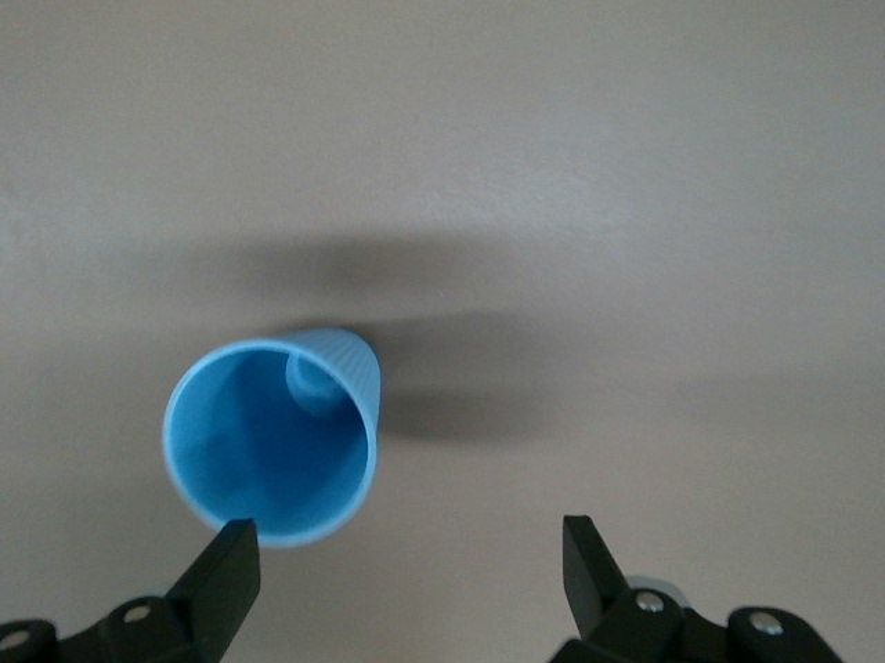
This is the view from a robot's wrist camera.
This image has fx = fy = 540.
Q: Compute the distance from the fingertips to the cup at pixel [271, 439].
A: 13.6 cm.
